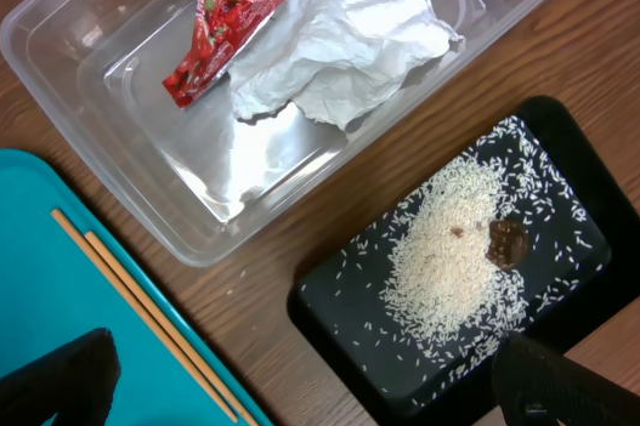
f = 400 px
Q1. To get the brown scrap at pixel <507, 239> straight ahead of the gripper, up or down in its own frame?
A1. down

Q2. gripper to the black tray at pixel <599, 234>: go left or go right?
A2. right

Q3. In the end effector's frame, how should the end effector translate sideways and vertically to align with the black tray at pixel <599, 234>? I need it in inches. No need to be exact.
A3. right: 11 inches / down: 4 inches

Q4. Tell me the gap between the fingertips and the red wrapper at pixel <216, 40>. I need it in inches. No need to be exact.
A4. ~10 inches

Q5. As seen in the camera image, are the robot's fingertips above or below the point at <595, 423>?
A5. above

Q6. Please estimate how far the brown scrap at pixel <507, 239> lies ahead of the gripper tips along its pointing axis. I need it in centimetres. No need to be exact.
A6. ~23 centimetres

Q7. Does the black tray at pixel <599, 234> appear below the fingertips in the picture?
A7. no

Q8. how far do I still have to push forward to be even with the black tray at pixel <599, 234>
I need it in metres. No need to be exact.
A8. ~0.24 metres

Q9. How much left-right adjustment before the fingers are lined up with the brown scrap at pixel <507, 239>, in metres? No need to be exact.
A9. right: 0.18 metres

